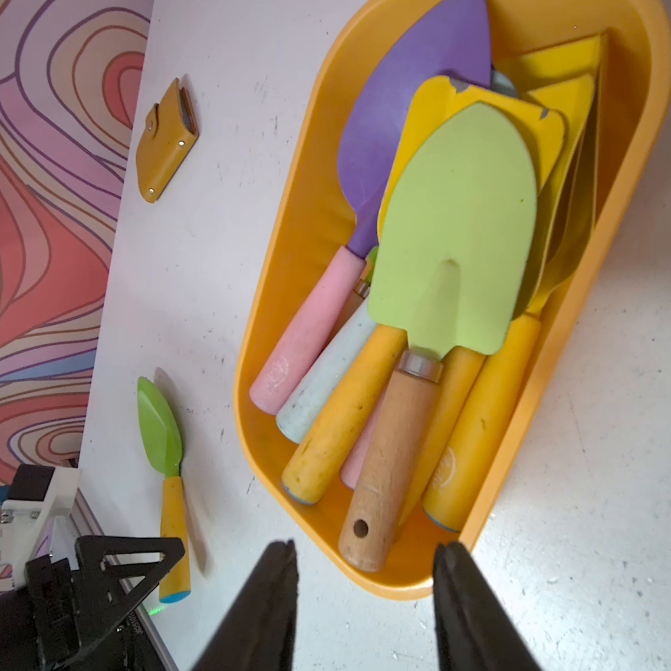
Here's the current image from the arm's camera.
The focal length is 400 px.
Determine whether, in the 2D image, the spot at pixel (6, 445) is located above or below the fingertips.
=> above
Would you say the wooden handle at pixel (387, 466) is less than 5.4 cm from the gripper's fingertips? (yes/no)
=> no
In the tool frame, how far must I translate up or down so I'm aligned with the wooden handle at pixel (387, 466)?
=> down: 3.6 cm
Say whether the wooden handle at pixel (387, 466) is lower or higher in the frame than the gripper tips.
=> higher
